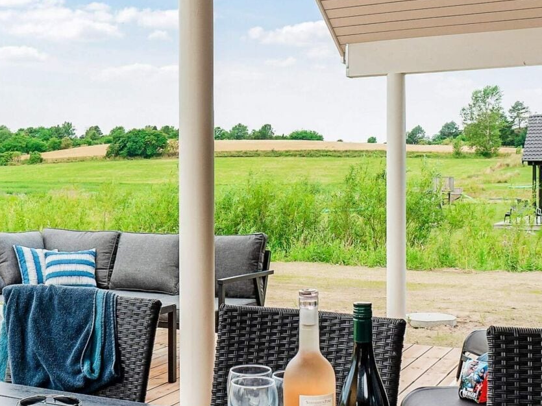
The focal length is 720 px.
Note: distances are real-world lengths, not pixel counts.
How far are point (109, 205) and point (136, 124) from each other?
67.9 inches

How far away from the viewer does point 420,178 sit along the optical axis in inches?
341

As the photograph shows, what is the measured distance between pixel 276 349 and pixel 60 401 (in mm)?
493

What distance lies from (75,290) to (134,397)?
1.39 ft

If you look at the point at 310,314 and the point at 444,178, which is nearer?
the point at 310,314

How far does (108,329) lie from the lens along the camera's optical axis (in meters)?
1.82

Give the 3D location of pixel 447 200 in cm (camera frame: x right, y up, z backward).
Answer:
(210, 3, -862)

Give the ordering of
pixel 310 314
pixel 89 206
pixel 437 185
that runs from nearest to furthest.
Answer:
pixel 310 314
pixel 437 185
pixel 89 206

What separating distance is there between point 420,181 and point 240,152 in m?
3.10

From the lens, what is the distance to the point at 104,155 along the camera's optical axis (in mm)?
10876

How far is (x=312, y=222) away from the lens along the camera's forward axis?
9.29 m

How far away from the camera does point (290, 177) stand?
396 inches

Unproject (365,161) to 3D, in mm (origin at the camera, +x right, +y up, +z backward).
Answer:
(1288, 562, -9812)

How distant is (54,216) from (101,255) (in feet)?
16.4

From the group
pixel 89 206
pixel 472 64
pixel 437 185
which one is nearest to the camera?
pixel 472 64

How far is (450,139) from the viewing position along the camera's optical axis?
30.8 ft

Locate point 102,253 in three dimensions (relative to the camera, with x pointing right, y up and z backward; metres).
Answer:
(-1.25, -0.38, -5.27)

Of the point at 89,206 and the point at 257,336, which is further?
the point at 89,206

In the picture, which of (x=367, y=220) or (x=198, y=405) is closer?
(x=198, y=405)

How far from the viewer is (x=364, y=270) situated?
879 cm

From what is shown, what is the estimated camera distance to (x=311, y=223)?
30.5 ft

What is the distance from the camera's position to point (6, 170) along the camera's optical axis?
409 inches

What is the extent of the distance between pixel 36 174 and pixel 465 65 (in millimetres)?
7663
